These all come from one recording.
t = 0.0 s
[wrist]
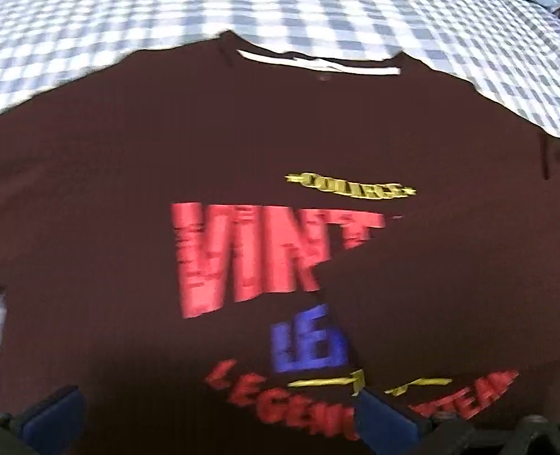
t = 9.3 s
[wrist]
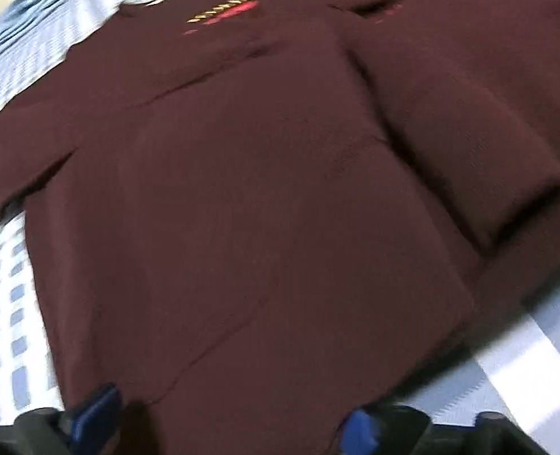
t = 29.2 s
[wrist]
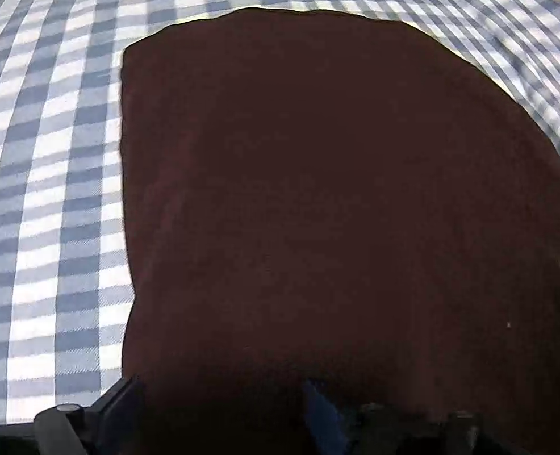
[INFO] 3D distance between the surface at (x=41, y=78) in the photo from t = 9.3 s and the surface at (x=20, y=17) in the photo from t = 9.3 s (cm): 72.8
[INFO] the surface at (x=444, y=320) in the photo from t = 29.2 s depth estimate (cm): 19.9
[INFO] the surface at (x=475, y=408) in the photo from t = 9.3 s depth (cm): 12.7
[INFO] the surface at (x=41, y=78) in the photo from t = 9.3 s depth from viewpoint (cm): 46.7
